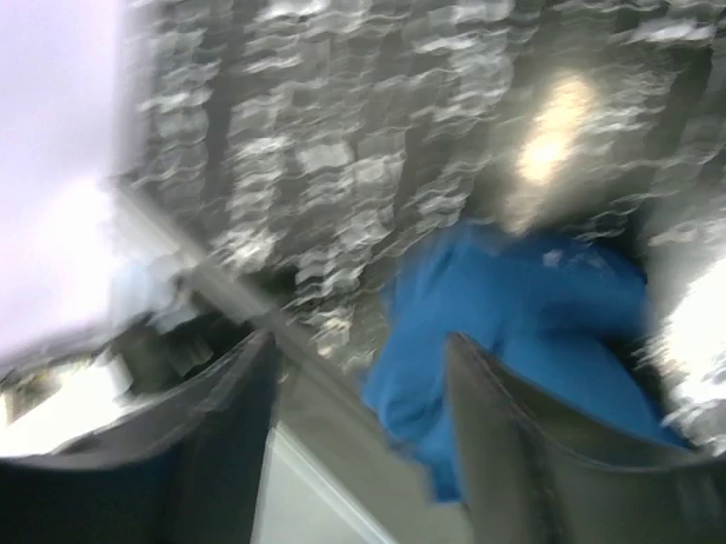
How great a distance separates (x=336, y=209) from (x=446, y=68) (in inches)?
6.64

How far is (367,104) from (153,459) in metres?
0.433

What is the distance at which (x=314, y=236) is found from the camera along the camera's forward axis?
21.42 inches

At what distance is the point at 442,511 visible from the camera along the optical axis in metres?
0.517

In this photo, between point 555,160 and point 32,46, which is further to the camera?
point 32,46

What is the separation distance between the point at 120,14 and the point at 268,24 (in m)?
0.242

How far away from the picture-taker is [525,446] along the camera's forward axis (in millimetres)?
79

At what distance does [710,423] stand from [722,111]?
0.198m

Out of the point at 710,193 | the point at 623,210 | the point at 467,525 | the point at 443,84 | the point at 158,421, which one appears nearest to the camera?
the point at 158,421

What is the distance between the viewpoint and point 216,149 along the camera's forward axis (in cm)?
61.3

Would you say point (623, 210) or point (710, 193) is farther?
point (623, 210)

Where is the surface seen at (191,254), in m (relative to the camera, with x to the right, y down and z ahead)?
(-0.220, -0.022, 0.692)

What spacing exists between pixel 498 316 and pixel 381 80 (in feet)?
0.738

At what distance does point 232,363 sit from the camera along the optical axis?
0.385 ft

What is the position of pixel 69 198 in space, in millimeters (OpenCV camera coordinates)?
(-401, -101, 736)

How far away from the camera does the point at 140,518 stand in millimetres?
62

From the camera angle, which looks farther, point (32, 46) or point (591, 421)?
point (32, 46)

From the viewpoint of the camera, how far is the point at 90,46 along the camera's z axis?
63.6cm

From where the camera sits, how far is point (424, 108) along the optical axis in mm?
431

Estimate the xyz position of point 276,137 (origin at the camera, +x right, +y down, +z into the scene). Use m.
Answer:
(-0.087, -0.136, 0.547)

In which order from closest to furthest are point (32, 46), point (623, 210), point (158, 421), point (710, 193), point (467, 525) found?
point (158, 421) → point (710, 193) → point (623, 210) → point (467, 525) → point (32, 46)

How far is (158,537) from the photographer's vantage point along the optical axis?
0.221 ft

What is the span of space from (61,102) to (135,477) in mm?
719
